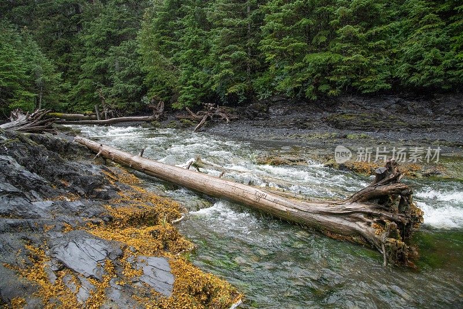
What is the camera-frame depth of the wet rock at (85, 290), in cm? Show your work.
Opposite edges: (82, 275), (80, 302)
Physical size across the view ≈ 27.3 cm
Size in the image = √((82 - 80)² + (302 - 275)²) = 27 px
Focal length ≈ 260 px
Depth = focal length × physical size / size in the image = 260 × 27.3 / 27 = 262.9 cm
